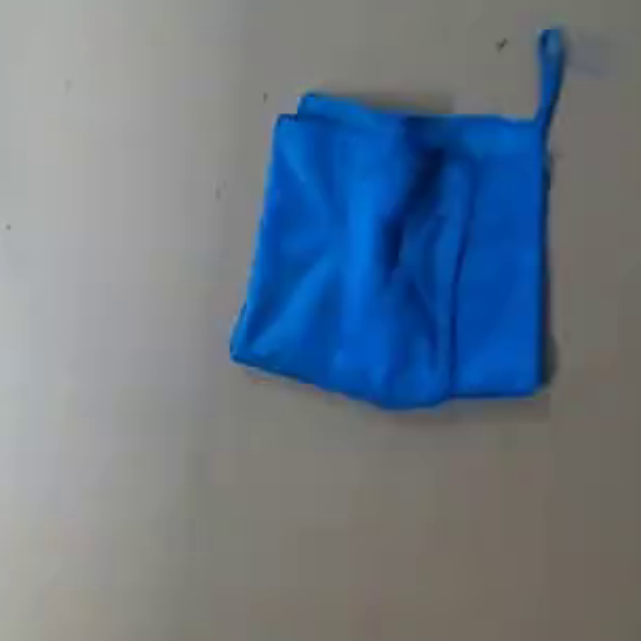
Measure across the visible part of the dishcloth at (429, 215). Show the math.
True size ≈ 15.0 cm
Edges: (261, 206), (548, 223)
Apparent size = √((548 - 261)² + (223 - 206)²) = 288 px
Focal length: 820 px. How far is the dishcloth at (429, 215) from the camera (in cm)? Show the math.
Depth = focal length · true size / apparent size = 820 · 15.0 / 288 = 42.7 cm
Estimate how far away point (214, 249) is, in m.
0.440
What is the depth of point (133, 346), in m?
0.453
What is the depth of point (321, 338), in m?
0.435
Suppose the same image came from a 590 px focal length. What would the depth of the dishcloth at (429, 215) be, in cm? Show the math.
Depth = focal length · true size / apparent size = 590 · 15.0 / 288 = 30.7 cm
